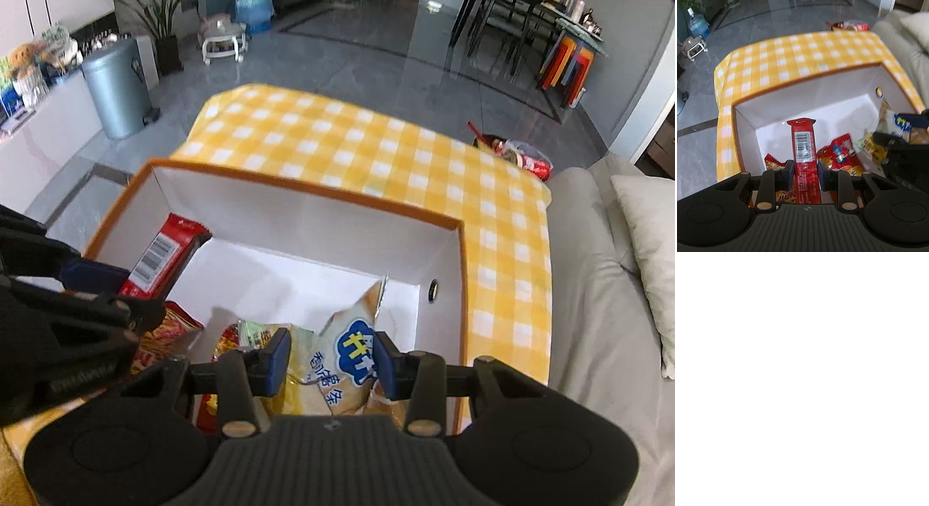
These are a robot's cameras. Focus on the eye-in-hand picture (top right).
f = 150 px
What depth does the camera see the long red bar at (804, 143) at, in millimetres? Roughly is fine. Answer: 145 millimetres
distance from camera to the open white box at (845, 93), in millimetres? Roughly is fine. Answer: 309 millimetres
From where this photo was taken, how far away is the spot at (830, 126), in millimetres? Roughly is fine. Answer: 313 millimetres
Depth to the spot at (685, 129), please. In millimetres, please. Roughly is fine. Answer: 825 millimetres
